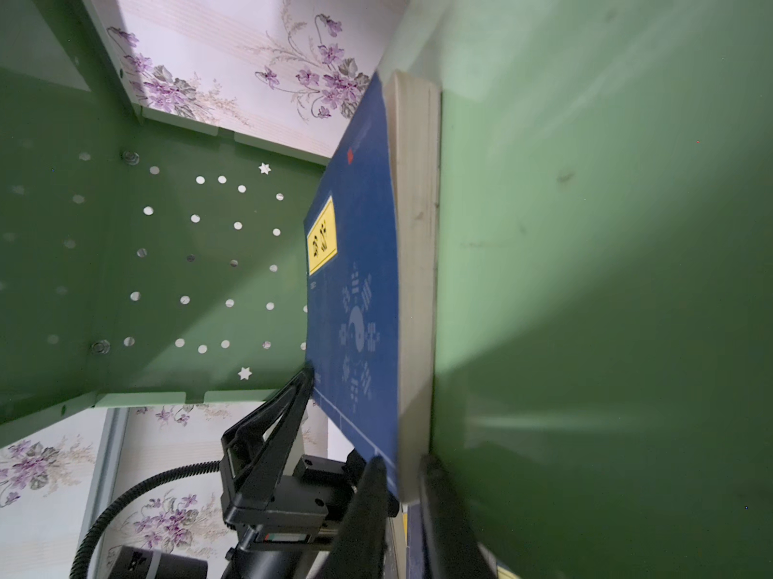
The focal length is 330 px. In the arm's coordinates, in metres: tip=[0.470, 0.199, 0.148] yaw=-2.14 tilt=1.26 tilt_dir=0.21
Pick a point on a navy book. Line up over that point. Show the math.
Navy book: pixel (355, 300)
Spot straight below the gripper: (395, 472)
Error right in the picture ~ -0.040 m
Error up in the picture ~ 0.057 m
Picture right, in the arm's axes = (cos(yaw), sin(yaw)) = (cos(-2.14), sin(-2.14)) = (-0.539, -0.842)
Picture up, in the arm's axes = (-sin(yaw), cos(yaw)) = (0.842, -0.539)
Move = error right * picture right + error up * picture up = -0.040 * (-0.539, -0.842) + 0.057 * (0.842, -0.539) = (0.070, 0.003) m
Target = tip + move = (0.470, 0.199) + (0.070, 0.003) = (0.540, 0.202) m
Length of the move = sqrt(0.070**2 + 0.003**2) = 0.070 m
Lined up to begin with (within 0.02 m)? 0.070 >= 0.02, so no
